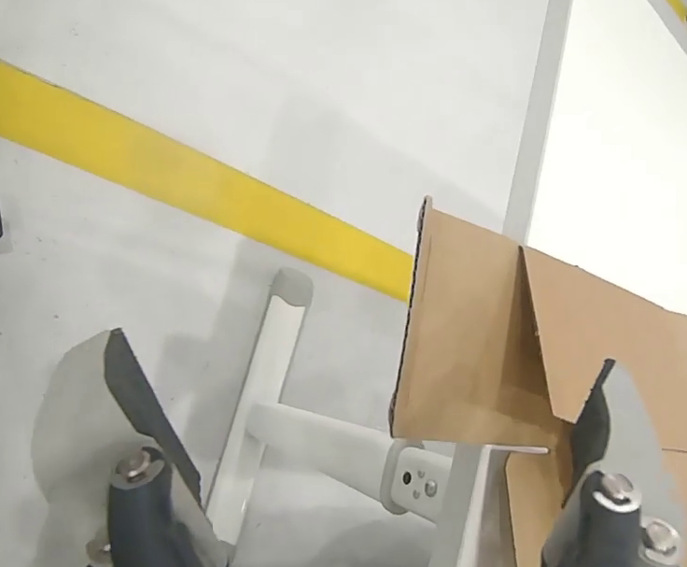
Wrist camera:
Operator: In terms of distance to the camera, which is greater: pixel (376, 191) or the carton at (483, 332)?
Robot: pixel (376, 191)
Operator: In terms of distance to the camera, which is greater: the desk at (651, 174) or pixel (16, 506)?
Robot: pixel (16, 506)
Operator: In terms of distance to the camera, which is greater: pixel (222, 271) or pixel (490, 86)?
Robot: pixel (490, 86)
Operator: In terms of distance to the camera, which is greater: pixel (682, 371) or pixel (397, 350)?
Robot: pixel (397, 350)
Operator: Determine whether pixel (638, 1) is positioned at a distance of less than 13 centimetres from the camera.
Robot: no
Operator: dist the carton at (483, 332) to the desk at (651, 174)? No need to be exact. Don't use digits.
Robot: sixteen centimetres
